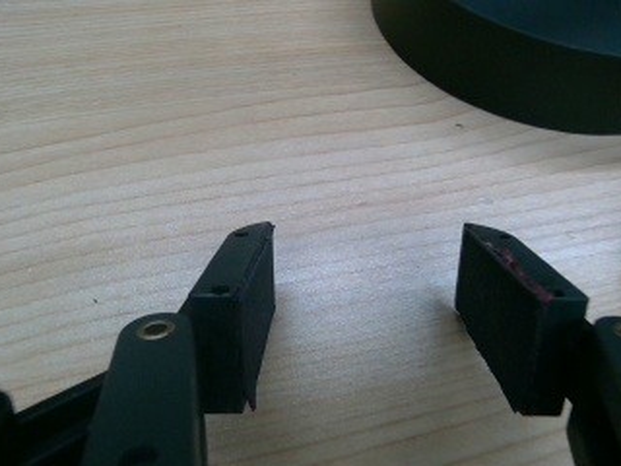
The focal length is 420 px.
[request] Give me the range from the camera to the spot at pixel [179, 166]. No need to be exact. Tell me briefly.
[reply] Estimated at 13cm.
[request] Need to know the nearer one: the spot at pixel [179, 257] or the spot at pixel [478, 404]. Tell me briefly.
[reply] Going with the spot at pixel [478, 404].
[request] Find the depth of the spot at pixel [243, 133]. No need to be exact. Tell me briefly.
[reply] The camera is 14cm from the spot at pixel [243, 133].
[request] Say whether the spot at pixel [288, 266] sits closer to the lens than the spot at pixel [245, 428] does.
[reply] No
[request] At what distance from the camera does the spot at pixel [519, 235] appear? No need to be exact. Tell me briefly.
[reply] Somewhere near 12cm.
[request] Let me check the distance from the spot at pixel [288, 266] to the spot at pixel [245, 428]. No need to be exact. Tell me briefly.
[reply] ~4cm
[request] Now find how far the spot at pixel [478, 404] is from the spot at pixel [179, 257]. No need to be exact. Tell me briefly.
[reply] Roughly 8cm.
